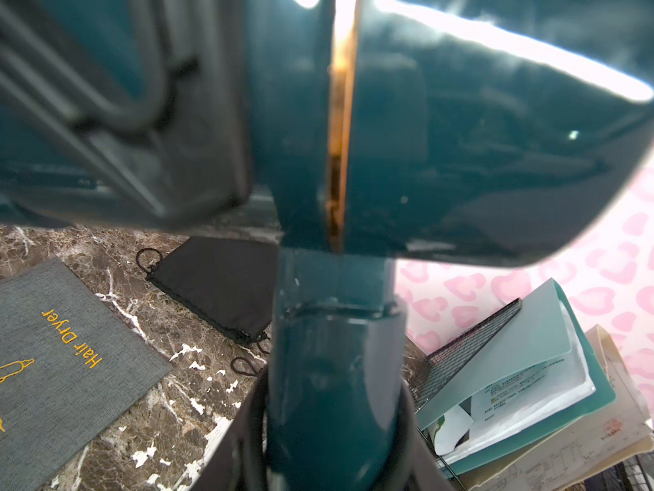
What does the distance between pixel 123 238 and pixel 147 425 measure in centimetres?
27.1

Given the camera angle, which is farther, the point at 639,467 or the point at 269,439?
the point at 639,467

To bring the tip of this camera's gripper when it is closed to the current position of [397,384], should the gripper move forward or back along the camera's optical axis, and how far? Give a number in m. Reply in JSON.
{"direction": "back", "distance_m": 0.025}

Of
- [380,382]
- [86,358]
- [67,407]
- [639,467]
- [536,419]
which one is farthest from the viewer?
[639,467]

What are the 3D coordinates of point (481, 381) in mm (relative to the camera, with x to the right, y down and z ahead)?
(209, 173, 382)

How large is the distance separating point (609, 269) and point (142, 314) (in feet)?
2.61

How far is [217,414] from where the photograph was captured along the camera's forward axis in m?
0.36

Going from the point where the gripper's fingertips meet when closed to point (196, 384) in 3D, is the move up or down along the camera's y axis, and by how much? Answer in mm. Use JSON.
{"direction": "down", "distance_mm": 124}

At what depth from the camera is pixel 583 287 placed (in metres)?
0.55

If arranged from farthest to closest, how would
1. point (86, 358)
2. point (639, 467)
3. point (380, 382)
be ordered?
point (639, 467)
point (86, 358)
point (380, 382)

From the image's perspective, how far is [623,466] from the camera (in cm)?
38.6

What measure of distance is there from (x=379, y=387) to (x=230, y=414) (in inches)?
14.92

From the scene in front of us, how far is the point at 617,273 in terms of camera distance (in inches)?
20.50

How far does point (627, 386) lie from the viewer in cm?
35.0

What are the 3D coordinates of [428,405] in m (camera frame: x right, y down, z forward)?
(0.161, 0.238, 0.446)

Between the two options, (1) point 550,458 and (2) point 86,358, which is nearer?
(2) point 86,358

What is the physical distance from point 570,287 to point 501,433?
35.3cm

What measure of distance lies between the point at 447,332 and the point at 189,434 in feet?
1.93

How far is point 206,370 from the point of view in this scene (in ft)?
1.25

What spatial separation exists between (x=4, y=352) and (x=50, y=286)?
82 millimetres

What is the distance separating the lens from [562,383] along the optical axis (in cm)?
31.7

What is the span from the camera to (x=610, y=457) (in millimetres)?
302

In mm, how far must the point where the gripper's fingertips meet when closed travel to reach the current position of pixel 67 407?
347

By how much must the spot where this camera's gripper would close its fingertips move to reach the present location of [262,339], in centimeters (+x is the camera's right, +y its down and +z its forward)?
(-10.7, 9.7, 36.4)

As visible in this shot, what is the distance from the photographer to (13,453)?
0.789 feet

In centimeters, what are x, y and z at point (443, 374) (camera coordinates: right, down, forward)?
(22.5, 23.3, 54.3)
